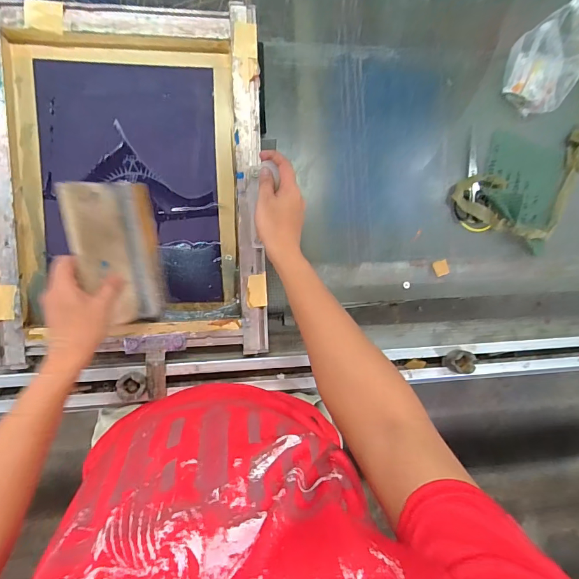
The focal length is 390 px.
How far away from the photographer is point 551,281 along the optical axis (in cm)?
68.3

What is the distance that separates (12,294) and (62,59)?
0.326 m

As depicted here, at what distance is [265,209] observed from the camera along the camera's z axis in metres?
0.486

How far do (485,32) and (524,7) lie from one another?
78 millimetres

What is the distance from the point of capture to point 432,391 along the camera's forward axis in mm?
1472

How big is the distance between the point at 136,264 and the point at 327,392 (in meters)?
0.310

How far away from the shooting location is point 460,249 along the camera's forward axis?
0.659 m

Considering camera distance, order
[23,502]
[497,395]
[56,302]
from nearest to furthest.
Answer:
[23,502], [56,302], [497,395]

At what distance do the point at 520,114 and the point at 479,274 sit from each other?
0.286m

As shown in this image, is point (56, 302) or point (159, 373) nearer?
point (56, 302)

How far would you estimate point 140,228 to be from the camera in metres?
0.534

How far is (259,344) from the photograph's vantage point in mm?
577

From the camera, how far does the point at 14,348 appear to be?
52.2 centimetres

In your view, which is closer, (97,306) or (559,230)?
(97,306)

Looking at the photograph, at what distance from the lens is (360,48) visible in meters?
0.651

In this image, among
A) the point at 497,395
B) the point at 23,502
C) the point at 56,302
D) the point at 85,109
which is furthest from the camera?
the point at 497,395

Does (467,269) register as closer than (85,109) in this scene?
No

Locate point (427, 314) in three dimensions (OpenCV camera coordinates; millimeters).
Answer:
(497, 91, 1404)

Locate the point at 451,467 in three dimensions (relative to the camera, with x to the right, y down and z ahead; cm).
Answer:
(13.1, 14.5, 31.4)

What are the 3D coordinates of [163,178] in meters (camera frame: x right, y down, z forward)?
(-0.185, -0.162, 0.567)

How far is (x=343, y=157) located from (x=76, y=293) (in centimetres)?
45.2

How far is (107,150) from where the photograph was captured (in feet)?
1.808

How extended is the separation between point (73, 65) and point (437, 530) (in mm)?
669
